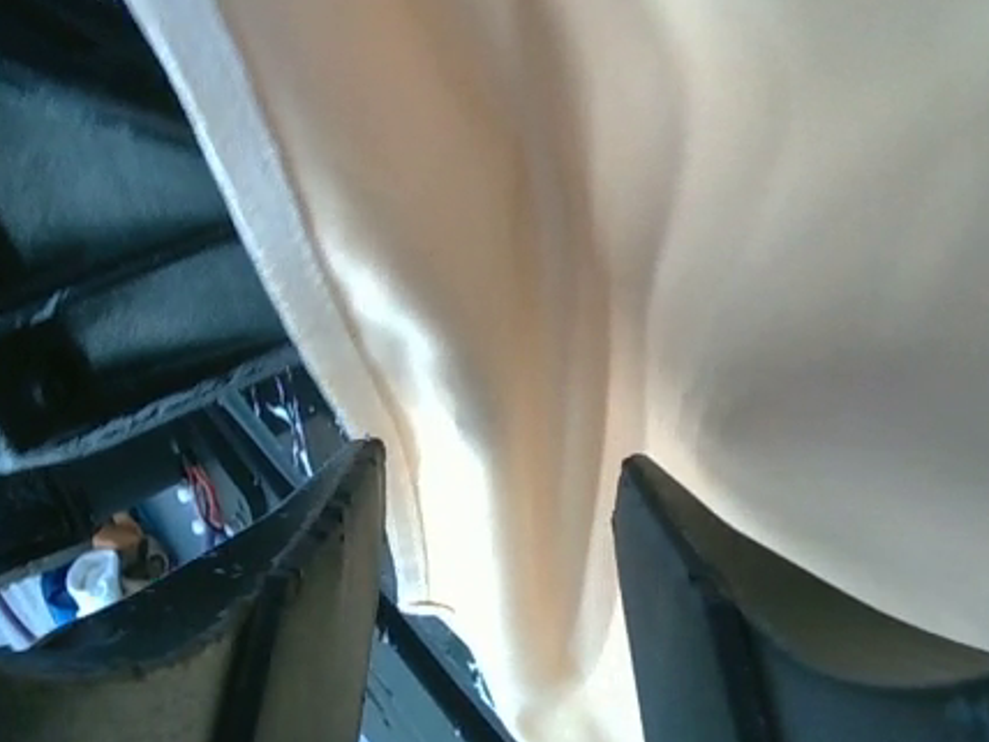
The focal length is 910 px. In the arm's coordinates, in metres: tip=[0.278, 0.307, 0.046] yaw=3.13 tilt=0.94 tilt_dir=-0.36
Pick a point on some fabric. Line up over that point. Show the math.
Fabric: at (756, 135)
Where the gripper would land: (520, 450)
Error right in the picture: about 0.020 m
Error up in the picture: about 0.055 m
Picture right, in the arm's axes = (cos(yaw), sin(yaw)) = (cos(3.13), sin(3.13)) = (-1.000, 0.012)
Picture up, in the arm's axes = (-sin(yaw), cos(yaw)) = (-0.012, -1.000)
Move = error right * picture right + error up * picture up = 0.020 * (-1.000, 0.012) + 0.055 * (-0.012, -1.000) = (-0.021, -0.055) m
Target = tip + move = (0.278, 0.307) + (-0.021, -0.055) = (0.257, 0.252) m
Distance to move = sqrt((-0.021)^2 + (-0.055)^2) = 0.059 m
Lined up already (within 0.02 m)? 0.059 >= 0.02, so no
